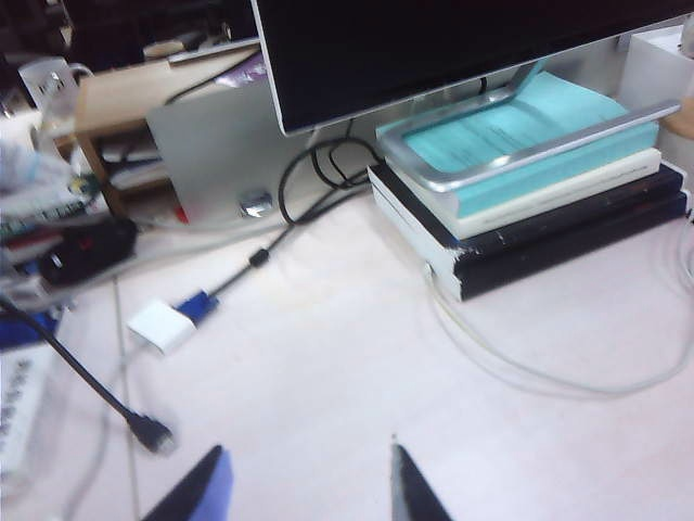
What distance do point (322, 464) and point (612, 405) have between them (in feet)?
0.771

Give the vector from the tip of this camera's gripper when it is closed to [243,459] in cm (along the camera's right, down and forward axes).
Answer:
(-8.1, 12.0, 29.9)

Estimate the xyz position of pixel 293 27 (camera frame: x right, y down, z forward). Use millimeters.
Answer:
(-47, -176, 372)

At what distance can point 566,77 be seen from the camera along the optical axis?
753mm

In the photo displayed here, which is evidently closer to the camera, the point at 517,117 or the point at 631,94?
the point at 517,117

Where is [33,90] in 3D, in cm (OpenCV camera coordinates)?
(-60.2, -31.9, 91.9)

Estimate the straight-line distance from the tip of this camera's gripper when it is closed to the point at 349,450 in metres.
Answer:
0.316

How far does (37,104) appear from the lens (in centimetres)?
93.4

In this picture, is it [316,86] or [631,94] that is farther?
[631,94]

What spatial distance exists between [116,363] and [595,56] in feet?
2.542

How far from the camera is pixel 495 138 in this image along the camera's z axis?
54.2cm

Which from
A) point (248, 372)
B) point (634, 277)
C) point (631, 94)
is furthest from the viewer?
point (631, 94)

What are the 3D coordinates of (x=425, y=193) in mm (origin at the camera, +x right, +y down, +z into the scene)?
(75, -73, 530)

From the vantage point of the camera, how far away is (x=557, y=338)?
1.483 feet

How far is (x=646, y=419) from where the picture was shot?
15.11 inches

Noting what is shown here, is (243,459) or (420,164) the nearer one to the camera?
(243,459)

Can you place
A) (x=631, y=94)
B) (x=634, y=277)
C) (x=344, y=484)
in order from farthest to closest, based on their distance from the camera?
(x=631, y=94)
(x=634, y=277)
(x=344, y=484)

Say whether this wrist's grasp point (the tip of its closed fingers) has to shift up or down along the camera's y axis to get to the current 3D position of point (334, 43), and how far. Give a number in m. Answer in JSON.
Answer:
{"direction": "up", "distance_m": 0.211}

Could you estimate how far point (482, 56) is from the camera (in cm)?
45.9

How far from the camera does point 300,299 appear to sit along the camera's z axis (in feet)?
1.725

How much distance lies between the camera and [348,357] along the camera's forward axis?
460 mm

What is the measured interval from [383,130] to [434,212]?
0.433ft

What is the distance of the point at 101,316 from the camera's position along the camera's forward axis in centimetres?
53.8

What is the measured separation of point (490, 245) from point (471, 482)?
0.223 m

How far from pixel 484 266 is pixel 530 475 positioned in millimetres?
198

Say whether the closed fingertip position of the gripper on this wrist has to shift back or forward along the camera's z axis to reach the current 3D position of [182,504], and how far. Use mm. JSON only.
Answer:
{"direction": "back", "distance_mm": 18}

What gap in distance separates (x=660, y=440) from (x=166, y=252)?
0.540 m
